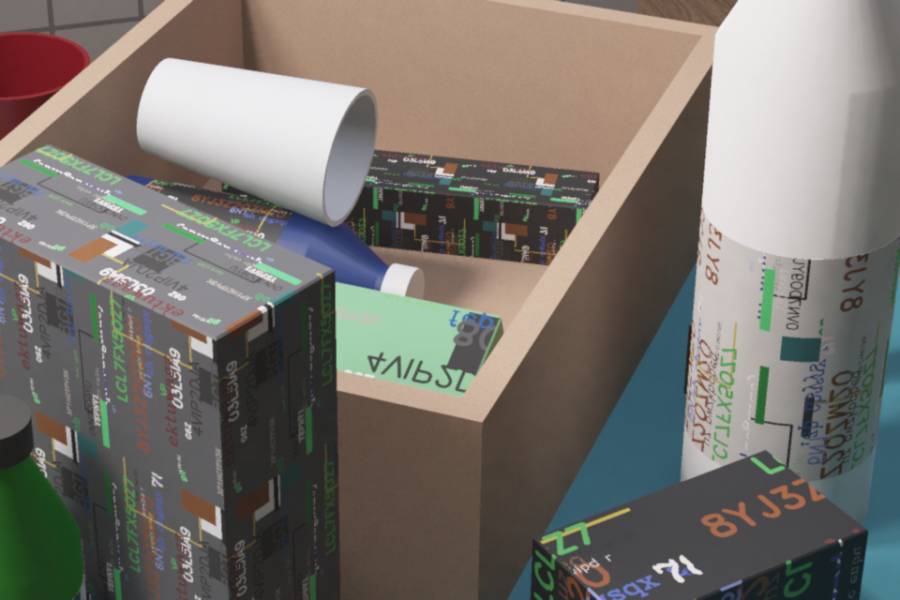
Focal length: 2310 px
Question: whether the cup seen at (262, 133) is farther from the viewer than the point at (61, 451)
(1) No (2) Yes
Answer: 2

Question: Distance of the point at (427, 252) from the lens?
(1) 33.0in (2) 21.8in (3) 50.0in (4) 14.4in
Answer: 3

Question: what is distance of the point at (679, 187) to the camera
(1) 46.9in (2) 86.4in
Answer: 1

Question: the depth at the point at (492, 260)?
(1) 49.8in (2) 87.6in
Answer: 1

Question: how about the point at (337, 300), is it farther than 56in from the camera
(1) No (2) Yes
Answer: 1

